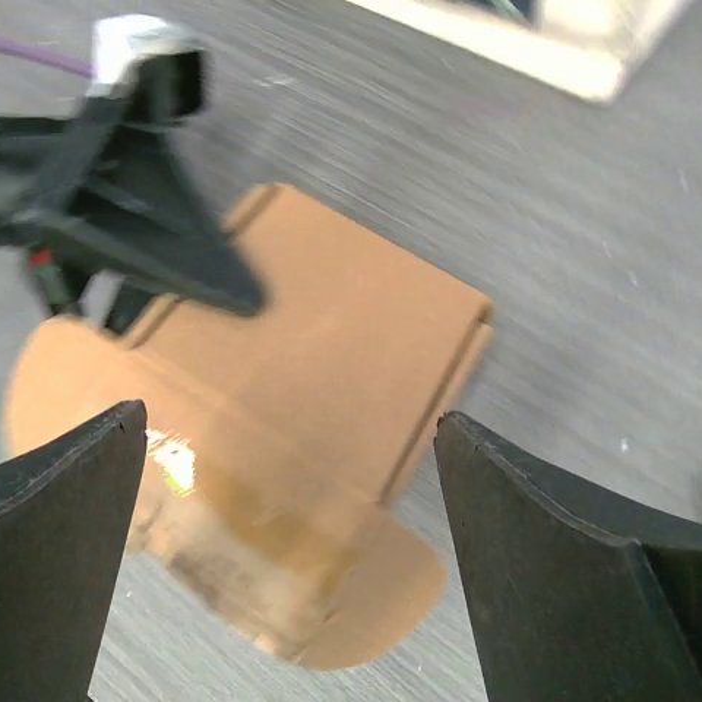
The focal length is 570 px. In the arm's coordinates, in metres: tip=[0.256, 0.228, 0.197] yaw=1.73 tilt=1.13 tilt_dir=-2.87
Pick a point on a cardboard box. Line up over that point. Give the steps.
Cardboard box: pixel (291, 416)
Going straight down, the gripper lands at: (323, 439)
Gap right in the image ~ -0.012 m
Gap up in the image ~ 0.009 m
Image right, in the arm's axes = (cos(yaw), sin(yaw)) = (cos(1.73), sin(1.73)) = (-0.159, 0.987)
Image up, in the arm's axes = (-sin(yaw), cos(yaw)) = (-0.987, -0.159)
Move = gap right * image right + gap up * image up = -0.012 * (-0.159, 0.987) + 0.009 * (-0.987, -0.159) = (-0.007, -0.013) m
New position = tip + move = (0.256, 0.228) + (-0.007, -0.013) = (0.249, 0.215) m
Length of the move = sqrt((-0.007)**2 + (-0.013)**2) = 0.015 m
Lined up already (within 0.02 m)? 0.015 < 0.02, so yes
